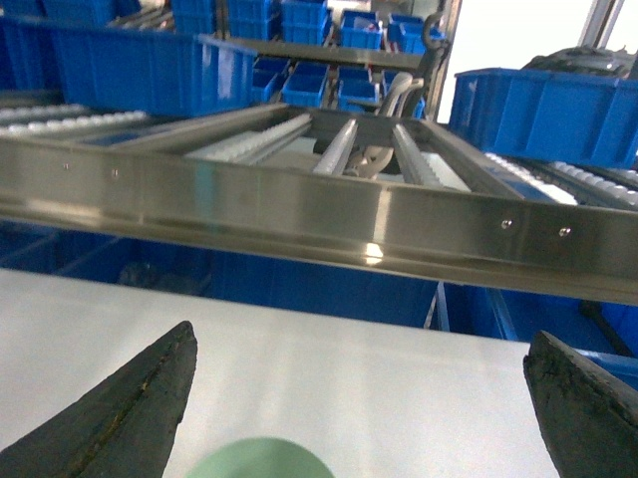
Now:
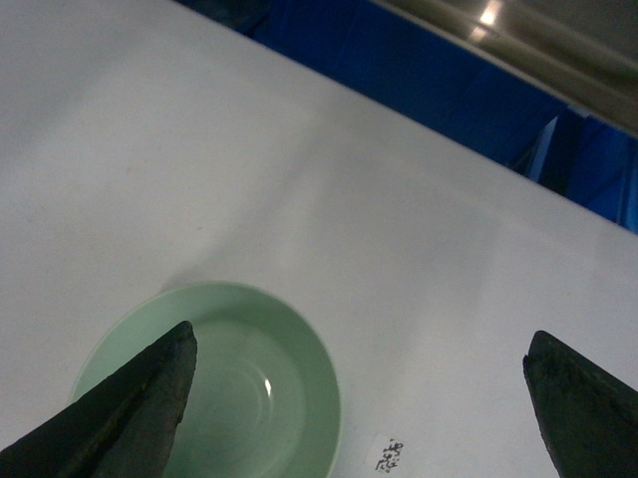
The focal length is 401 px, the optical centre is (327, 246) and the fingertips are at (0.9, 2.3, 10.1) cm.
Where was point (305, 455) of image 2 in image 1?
out of view
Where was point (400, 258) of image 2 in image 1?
[357, 405]
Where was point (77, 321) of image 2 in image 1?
out of view
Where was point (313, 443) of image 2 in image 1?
out of view
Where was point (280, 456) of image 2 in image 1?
out of view
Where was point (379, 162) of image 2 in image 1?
[322, 348]
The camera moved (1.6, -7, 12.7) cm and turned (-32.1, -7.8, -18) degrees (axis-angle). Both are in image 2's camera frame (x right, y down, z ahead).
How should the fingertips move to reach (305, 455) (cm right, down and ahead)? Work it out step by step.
Same point in image 1: out of view, so can't triangulate
Depth ≈ 20.5 cm
Right of the camera = (x − centre x) × depth ÷ focal length = (305 − 327) × 20.5 ÷ 401 = -1.1 cm
Down from the camera = (y − centre y) × depth ÷ focal length = (455 − 246) × 20.5 ÷ 401 = 10.7 cm
Offset = (right, down, depth) − fingertips = (-1.1, 10.7, 20.5) − (0.9, 2.3, 10.1) = (-2.0, 8.4, 10.4) cm
Would closing now pinch that exact spot? no
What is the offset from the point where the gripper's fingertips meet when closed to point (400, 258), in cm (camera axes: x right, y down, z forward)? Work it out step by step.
Same point in image 1: (357, 405)
Lens distortion: small
With the camera's turn undone = (357, 405) rotated by (32.1, 7.8, 18) degrees = (396, 186)
Parallax in y = 186 − 258 = -72 px
Pixels from centre = 186 − 246 = -60 px
Depth = (focal length × move down − pixels from centre × move ahead) ÷ parallax = (401 × (-7) − (-60) × 12.7) ÷ (-72) = (-2807 − (-762)) ÷ (-72) = -2045 ÷ (-72) = 28.4 cm
Right of the camera = (x − centre x) × depth ÷ focal length = (400 − 327) × 28.4 ÷ 401 = 5.2 cm
Down from the camera = (y − centre y) × depth ÷ focal length = (258 − 246) × 28.4 ÷ 401 = 0.8 cm
Offset = (right, down, depth) − fingertips = (5.2, 0.8, 28.4) − (0.9, 2.3, 10.1) = (4.3, -1.5, 18.3) cm
Would closing now pinch that exact spot? no
